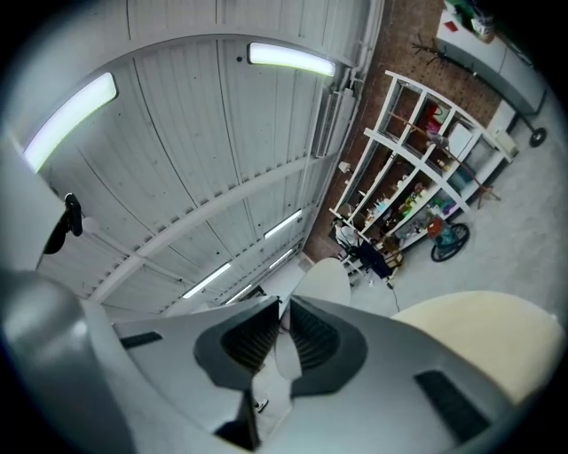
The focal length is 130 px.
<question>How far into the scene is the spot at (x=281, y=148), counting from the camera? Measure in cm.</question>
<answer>202.7 cm</answer>
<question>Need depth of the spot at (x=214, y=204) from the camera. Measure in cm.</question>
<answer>172.8 cm</answer>
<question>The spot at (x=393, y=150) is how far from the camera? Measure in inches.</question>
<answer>58.8 in</answer>
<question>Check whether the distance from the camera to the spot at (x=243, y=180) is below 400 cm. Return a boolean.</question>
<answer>true</answer>
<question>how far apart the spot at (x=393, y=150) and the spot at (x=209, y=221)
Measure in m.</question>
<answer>3.082 m</answer>
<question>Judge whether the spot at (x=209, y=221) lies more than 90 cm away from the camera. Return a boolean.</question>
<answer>true</answer>
